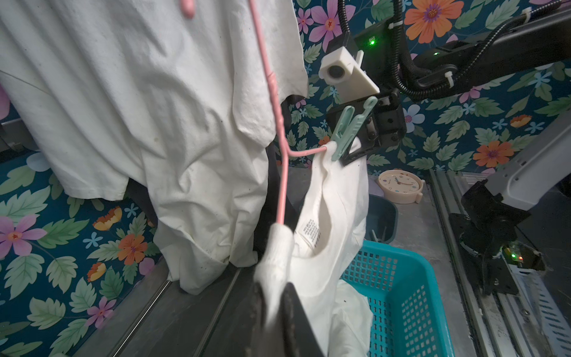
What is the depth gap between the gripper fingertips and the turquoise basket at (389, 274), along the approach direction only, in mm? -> Around 214 millimetres
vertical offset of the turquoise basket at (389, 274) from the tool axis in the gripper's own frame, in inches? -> Down: 10 inches
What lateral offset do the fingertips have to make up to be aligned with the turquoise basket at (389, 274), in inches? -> Right: 9 inches
